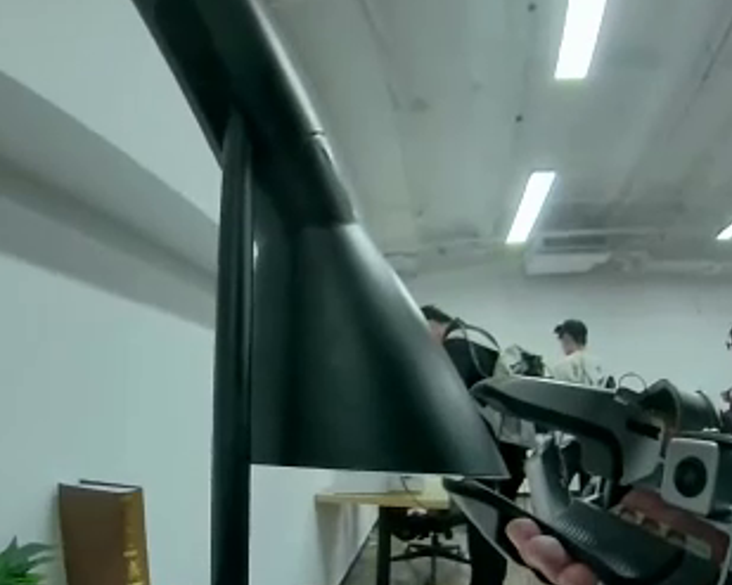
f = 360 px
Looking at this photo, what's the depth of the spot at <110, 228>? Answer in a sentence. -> The z-distance from the camera to the spot at <110, 228> is 0.614 meters.
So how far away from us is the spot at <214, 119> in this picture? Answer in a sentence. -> Judging by eye, the spot at <214, 119> is 0.144 meters from the camera.
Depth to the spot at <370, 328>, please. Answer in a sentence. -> From where the picture was taken, the spot at <370, 328> is about 0.143 meters away.
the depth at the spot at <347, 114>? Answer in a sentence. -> Judging by eye, the spot at <347, 114> is 2.676 meters from the camera.
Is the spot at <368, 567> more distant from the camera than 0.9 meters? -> Yes
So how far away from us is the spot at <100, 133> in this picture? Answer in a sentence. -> The depth at the spot at <100, 133> is 0.438 meters.
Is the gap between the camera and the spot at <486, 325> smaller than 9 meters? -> Yes
